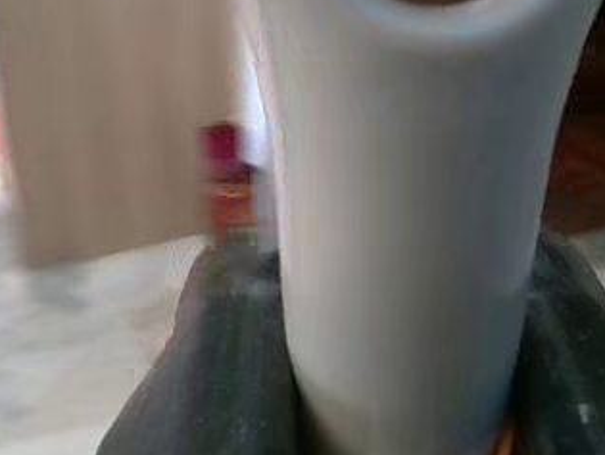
Tell me if pixel column 479, row 348 is nearer to the camera than 1 in. Reply YES or NO.
NO
Tell me if pixel column 283, row 369 is nearer to the camera than 1 in. Reply YES or NO.
NO
Tell me if pixel column 525, row 425 is nearer to the camera than 1 in. Reply YES or NO.
NO
Tell me if pixel column 461, row 425 is nearer to the camera than 1.2 in. Reply YES or NO.
NO
